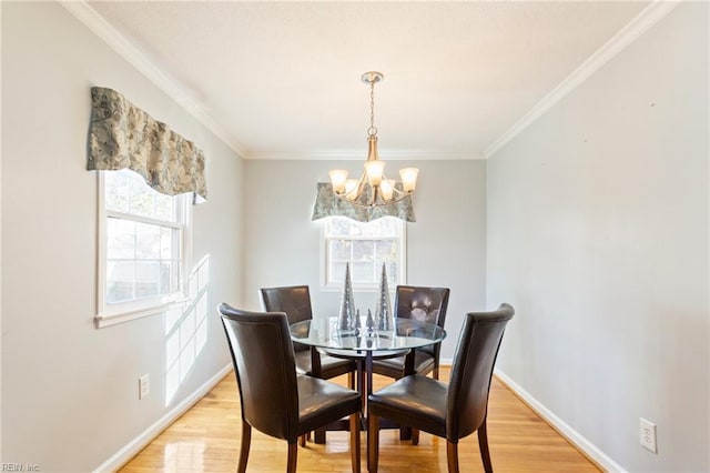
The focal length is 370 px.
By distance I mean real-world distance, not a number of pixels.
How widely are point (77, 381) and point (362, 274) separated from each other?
2.78 metres

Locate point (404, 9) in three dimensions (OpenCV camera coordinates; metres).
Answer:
(0.23, -1.07, 1.72)

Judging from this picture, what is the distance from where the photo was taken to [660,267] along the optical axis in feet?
5.65

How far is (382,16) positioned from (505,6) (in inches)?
22.5

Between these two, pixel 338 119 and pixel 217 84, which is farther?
pixel 338 119

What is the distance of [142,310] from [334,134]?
7.35 feet

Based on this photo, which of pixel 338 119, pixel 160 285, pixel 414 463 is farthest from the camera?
pixel 338 119

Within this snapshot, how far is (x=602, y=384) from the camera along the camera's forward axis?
6.94ft

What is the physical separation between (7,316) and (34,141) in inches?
28.5

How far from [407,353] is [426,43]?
6.15 ft

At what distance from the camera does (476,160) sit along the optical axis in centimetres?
415

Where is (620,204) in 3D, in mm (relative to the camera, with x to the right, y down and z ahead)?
(1449, -172, 1998)

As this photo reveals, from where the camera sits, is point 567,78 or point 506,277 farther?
point 506,277

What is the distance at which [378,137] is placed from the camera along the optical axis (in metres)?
3.62

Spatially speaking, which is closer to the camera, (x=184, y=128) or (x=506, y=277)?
(x=184, y=128)

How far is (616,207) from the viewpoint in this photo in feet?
6.67

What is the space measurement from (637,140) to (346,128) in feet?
7.20

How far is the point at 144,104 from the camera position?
7.51 ft

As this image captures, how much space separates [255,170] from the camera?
4207mm

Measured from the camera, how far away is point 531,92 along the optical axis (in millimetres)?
2633

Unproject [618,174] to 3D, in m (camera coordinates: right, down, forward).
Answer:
(1.45, -0.34, 2.01)

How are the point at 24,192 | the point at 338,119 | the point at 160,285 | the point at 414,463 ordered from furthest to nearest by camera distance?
the point at 338,119
the point at 160,285
the point at 414,463
the point at 24,192

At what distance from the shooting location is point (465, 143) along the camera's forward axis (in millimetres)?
3844
